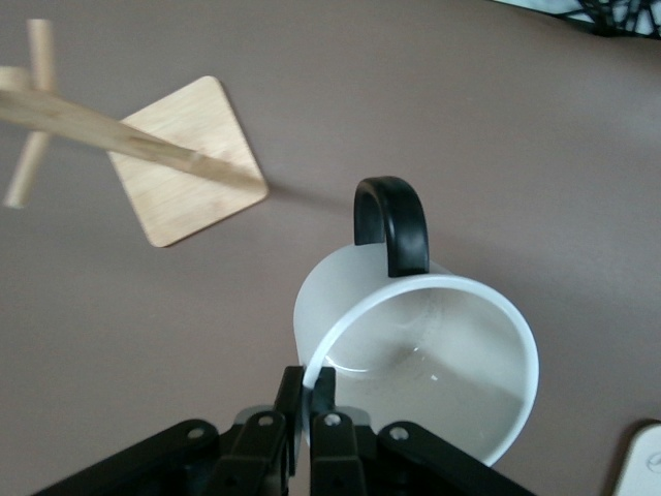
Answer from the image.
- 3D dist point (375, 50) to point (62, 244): 461mm.
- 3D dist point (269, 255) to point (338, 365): 291mm.
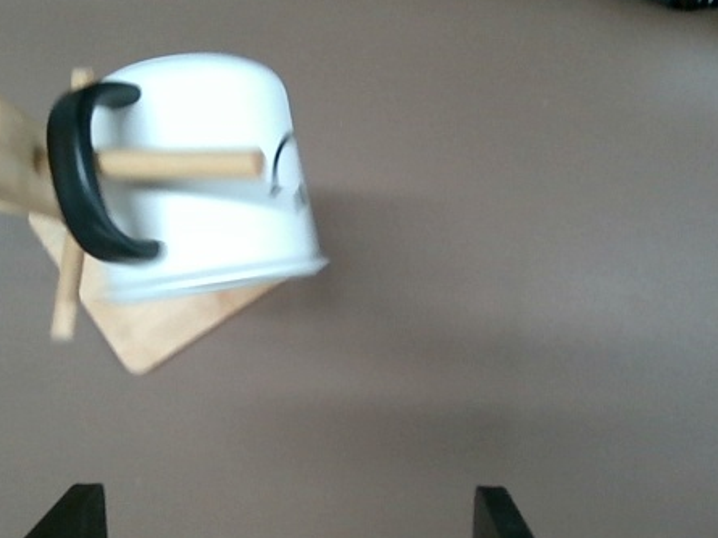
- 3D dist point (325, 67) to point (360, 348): 240mm.
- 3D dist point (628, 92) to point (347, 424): 381mm.
